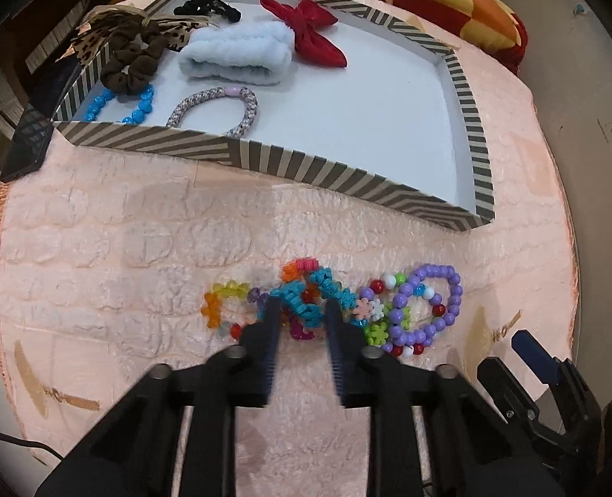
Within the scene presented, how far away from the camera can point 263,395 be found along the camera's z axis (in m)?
0.064

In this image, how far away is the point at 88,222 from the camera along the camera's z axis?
0.118 metres

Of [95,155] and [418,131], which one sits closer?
[95,155]

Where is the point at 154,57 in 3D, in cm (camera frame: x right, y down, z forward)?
(-11.8, -15.1, 12.6)

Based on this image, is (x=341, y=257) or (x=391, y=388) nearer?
(x=391, y=388)

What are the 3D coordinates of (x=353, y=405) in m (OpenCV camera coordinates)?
(0.016, 0.050, 0.068)

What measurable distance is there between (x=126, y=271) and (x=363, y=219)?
0.501ft

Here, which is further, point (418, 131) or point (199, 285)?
point (418, 131)

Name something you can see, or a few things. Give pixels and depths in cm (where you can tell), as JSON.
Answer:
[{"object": "pink quilted bed", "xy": [122, 245], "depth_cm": 12.3}, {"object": "striped box", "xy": [305, 168], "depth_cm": 13.1}, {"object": "teal coil band", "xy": [292, 295]}, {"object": "red bow", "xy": [313, 32], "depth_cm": 15.8}]

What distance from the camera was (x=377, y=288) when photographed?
0.485 ft

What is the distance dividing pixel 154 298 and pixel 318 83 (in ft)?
0.634

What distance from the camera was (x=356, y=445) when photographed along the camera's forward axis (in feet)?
0.439

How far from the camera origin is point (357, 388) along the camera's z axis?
68mm

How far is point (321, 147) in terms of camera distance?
15.9 cm

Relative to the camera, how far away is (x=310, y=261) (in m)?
0.140

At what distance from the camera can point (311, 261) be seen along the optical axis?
0.140 meters

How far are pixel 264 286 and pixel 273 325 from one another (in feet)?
0.148

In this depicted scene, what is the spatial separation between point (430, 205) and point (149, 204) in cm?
17.4
